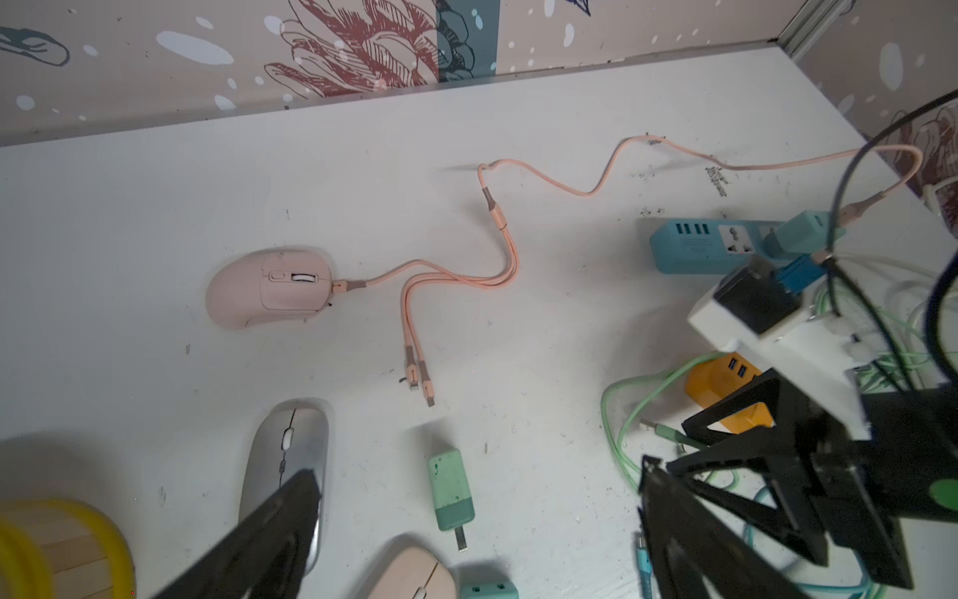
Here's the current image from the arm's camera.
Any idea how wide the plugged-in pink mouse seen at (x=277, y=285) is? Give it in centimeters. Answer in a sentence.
The width of the plugged-in pink mouse seen at (x=277, y=285) is 5.8 centimetres.
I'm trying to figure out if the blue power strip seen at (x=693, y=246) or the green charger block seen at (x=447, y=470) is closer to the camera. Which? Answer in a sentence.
Looking at the blue power strip seen at (x=693, y=246) and the green charger block seen at (x=447, y=470), the camera sits closer to the green charger block.
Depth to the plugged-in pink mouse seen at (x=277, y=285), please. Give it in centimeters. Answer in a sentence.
As far as I can tell, the plugged-in pink mouse seen at (x=277, y=285) is 29.2 centimetres from the camera.
